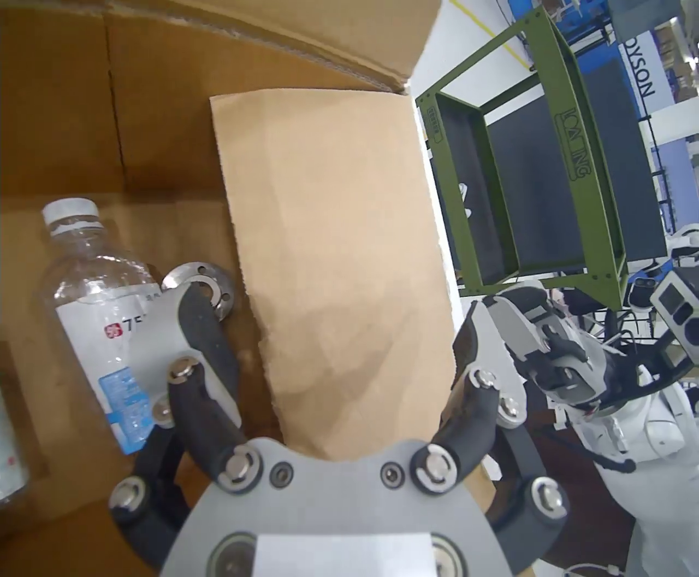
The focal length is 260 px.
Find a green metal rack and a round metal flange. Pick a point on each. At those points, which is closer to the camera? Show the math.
Green metal rack: at (557, 72), depth ≈ 53.5 cm
Round metal flange: at (209, 275), depth ≈ 22.7 cm
Depths: 22.7 < 53.5
Closer: round metal flange
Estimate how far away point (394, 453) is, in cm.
6.0
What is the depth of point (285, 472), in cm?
6.0
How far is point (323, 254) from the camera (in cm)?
14.3
